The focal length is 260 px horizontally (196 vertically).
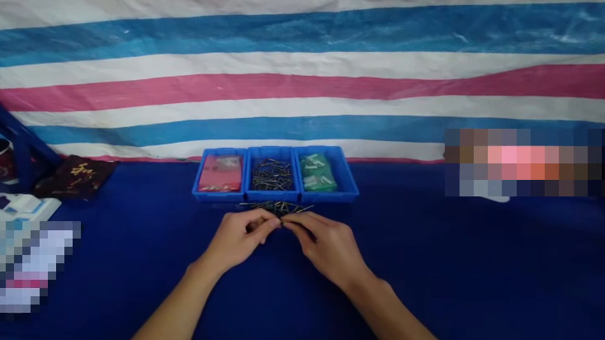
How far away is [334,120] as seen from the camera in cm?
55.1

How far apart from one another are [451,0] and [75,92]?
23.99 inches

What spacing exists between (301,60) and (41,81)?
469mm

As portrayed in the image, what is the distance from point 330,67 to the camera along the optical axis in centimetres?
40.4

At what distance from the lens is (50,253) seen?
16.03 inches

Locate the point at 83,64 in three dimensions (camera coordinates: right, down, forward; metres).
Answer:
(-0.369, -0.229, 0.330)

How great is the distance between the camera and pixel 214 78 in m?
0.417

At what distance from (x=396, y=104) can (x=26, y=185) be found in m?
0.827

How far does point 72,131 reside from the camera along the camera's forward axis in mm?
459

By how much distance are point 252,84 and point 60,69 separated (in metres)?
0.345

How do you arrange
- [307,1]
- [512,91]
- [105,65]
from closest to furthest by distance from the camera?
[307,1], [105,65], [512,91]

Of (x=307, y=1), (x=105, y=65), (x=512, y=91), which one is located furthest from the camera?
(x=512, y=91)

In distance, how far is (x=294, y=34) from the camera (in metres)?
0.345

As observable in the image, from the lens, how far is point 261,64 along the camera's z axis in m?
0.397

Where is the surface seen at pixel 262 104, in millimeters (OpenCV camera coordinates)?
(-74, -167, 489)

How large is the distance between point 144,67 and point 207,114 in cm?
16.9

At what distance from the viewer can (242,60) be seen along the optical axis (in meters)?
0.387

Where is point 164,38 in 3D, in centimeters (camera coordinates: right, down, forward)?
(-21.4, -27.3, 33.0)

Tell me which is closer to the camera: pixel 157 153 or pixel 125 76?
pixel 125 76

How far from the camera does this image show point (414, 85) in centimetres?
45.4

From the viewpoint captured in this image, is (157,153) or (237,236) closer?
(237,236)

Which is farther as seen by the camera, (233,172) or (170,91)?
(233,172)

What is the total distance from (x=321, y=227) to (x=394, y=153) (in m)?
0.348
